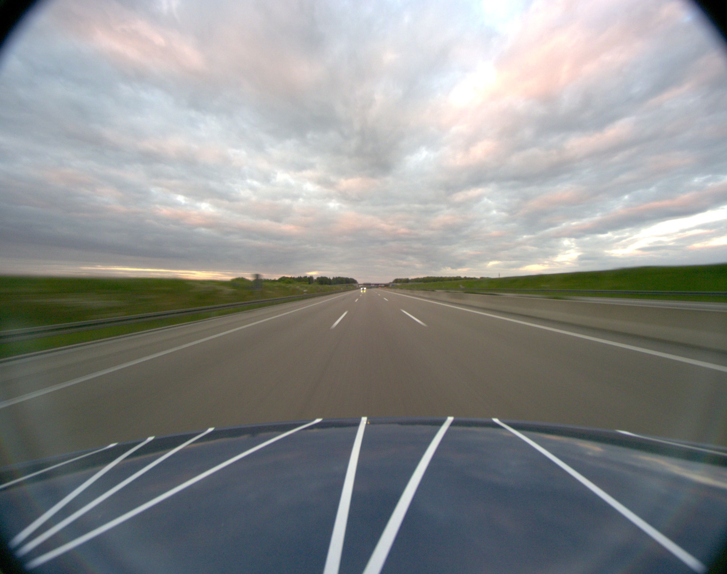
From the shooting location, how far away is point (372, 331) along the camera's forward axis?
368 inches

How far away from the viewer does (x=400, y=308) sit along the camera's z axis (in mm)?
18449

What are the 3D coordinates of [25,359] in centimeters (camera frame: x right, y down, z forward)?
(-896, 184, 674)

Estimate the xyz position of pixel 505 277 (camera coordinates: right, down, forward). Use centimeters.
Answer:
(3338, -296, 6060)

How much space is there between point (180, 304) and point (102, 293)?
4.05m

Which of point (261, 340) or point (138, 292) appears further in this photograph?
point (138, 292)

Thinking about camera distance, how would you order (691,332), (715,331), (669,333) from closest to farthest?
1. (715,331)
2. (691,332)
3. (669,333)

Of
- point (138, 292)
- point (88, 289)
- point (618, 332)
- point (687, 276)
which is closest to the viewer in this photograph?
point (618, 332)

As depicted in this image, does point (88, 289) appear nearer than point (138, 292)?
Yes

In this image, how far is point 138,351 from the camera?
7423mm

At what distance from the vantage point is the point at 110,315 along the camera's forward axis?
40.3 ft

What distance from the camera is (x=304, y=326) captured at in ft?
36.3

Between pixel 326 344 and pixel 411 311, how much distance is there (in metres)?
9.27

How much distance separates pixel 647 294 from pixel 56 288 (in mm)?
41007

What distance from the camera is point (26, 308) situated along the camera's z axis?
9.89 m

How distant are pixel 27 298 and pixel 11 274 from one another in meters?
1.80

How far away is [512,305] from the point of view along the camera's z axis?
12.6 meters

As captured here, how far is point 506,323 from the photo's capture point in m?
10.4

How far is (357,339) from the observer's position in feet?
27.0

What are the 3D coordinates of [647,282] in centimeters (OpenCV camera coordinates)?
(3043, -76, 2751)

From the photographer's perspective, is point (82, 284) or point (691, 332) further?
point (82, 284)

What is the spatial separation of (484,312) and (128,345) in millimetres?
15740

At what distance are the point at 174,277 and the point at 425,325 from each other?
20.0 metres
